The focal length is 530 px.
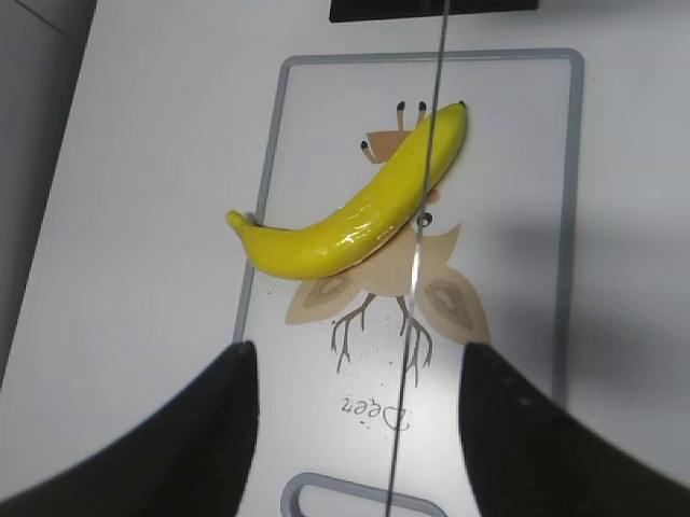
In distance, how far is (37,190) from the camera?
1.548 feet

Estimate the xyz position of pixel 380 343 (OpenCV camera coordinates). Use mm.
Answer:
(21, 67, 351)

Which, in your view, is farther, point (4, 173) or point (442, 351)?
point (4, 173)

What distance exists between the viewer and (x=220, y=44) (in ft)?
1.45

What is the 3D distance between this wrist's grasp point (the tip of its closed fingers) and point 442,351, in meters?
0.23

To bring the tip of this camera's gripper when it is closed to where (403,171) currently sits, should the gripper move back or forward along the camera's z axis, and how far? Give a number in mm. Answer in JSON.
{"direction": "forward", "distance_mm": 216}

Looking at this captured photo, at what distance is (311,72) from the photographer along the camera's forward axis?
41.1 cm

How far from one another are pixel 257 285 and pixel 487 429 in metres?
0.30

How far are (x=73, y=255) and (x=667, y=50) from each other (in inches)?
18.25

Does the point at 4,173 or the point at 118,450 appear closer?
the point at 118,450

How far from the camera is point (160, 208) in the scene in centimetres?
42.8

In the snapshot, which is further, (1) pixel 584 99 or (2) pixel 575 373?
(1) pixel 584 99

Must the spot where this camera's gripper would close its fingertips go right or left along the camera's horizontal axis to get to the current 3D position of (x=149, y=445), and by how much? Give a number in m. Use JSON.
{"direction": "left", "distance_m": 0.031}

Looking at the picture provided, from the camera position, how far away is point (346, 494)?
343 mm

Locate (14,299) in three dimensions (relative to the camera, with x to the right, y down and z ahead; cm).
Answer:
(-28.5, 5.0, 45.6)

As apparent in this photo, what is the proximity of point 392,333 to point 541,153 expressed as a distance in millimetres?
153

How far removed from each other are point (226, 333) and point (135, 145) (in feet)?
0.60

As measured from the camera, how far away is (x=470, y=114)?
0.37 m

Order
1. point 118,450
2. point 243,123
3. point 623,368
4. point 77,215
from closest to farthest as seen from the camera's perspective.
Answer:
point 118,450
point 623,368
point 243,123
point 77,215

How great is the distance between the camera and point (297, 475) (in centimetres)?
34.9

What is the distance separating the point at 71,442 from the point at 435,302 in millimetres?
299

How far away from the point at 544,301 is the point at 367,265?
116 millimetres

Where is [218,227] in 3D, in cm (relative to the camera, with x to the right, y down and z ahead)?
(-10.0, -1.1, 40.9)

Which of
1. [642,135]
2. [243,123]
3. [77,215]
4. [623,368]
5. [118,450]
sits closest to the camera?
[118,450]

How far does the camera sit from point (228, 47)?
1.440 ft

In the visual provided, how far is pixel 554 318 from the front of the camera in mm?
326

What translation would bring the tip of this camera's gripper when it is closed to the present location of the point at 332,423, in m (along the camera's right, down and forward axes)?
(-0.012, 0.087, 0.229)
